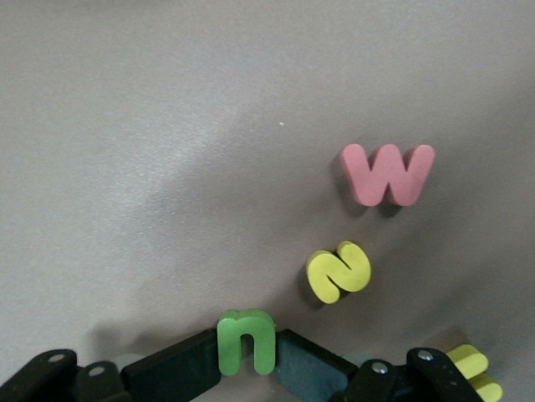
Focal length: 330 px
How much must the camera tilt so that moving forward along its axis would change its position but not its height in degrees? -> 87 deg
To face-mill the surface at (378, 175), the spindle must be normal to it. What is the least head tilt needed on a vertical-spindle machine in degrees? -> 1 deg
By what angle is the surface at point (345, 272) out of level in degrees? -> 4 deg
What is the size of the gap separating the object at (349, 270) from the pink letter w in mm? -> 15 mm
